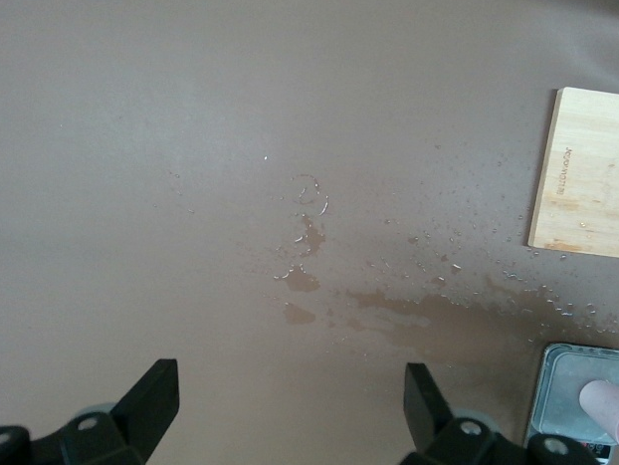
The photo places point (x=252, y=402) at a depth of 62.1 centimetres.
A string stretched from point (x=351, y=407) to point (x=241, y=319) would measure 23.3 centimetres.
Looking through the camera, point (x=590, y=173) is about 57.3 centimetres away.
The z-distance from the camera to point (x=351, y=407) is 62.4 centimetres.
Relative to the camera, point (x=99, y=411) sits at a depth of 10.8 centimetres.
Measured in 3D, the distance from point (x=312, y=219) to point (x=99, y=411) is 49.0 centimetres.
